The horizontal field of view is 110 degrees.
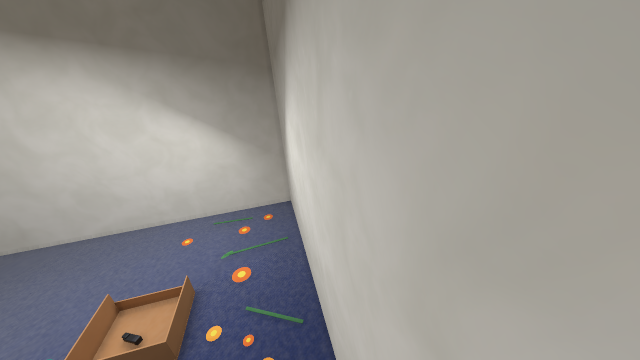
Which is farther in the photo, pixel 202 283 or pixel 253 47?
pixel 253 47

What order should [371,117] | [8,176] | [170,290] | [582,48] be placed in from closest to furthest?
[582,48] < [371,117] < [170,290] < [8,176]

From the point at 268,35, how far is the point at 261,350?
106.83 inches

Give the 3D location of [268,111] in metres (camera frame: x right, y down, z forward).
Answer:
(-0.627, -0.833, 2.773)

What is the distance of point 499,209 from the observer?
0.685 ft

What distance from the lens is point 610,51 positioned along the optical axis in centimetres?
12.8

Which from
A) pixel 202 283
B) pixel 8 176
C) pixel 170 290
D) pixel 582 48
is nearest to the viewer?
pixel 582 48

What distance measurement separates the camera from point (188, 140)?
105.67 inches

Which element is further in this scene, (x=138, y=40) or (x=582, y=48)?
(x=138, y=40)

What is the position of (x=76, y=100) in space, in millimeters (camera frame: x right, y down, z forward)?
(-2430, -793, 2274)

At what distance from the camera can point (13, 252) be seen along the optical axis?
2.715 meters

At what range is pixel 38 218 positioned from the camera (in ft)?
8.629

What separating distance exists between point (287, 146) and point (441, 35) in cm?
216.8

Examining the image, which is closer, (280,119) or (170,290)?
(170,290)

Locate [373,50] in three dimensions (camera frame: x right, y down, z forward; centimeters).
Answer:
(8.8, -21.3, 37.5)

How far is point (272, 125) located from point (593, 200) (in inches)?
114.19

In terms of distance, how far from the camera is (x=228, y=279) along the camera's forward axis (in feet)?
7.083

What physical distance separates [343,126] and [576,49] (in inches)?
17.89

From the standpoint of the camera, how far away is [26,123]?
225.2 cm

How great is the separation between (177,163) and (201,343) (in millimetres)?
1972

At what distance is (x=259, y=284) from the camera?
6.838ft

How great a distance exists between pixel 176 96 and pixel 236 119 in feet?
2.097

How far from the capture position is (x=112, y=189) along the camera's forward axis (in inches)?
106.26
